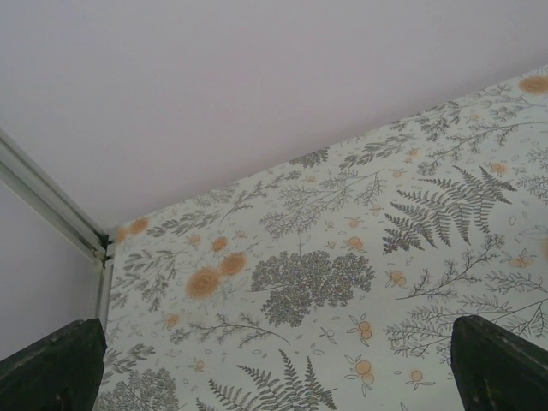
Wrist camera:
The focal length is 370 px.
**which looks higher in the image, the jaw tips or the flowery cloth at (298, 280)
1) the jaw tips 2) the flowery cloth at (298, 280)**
2) the flowery cloth at (298, 280)

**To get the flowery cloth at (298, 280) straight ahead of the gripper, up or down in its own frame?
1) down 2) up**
1) down

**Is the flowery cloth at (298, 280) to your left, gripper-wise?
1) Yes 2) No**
2) No

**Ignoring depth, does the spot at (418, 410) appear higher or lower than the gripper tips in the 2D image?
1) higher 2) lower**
2) lower

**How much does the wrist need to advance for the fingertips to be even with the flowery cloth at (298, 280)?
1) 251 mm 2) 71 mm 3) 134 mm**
1) 251 mm

